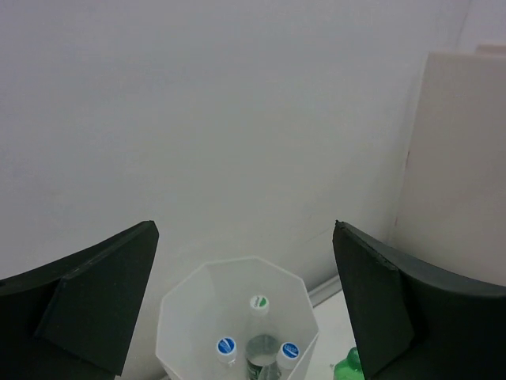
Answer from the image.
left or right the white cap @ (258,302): Right
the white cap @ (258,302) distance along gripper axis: 0.114 m
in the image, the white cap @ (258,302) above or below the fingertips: Below
